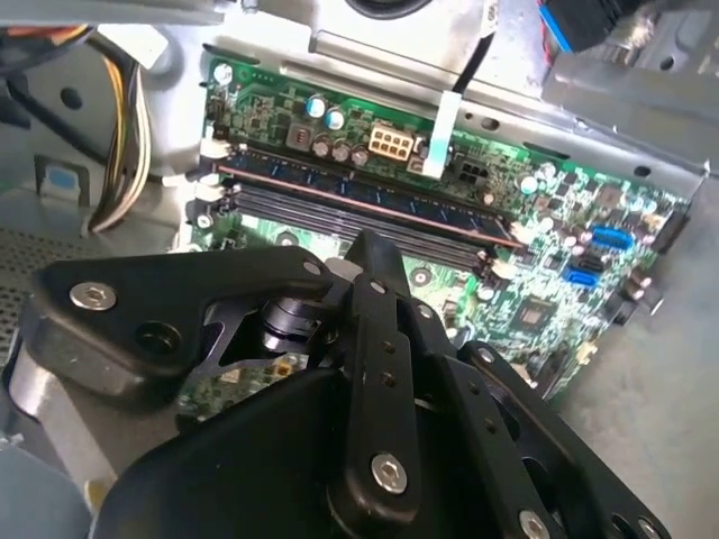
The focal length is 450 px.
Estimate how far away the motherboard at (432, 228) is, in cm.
23.0
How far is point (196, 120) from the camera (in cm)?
21.5
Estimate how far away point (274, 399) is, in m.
0.076
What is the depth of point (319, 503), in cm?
6.2
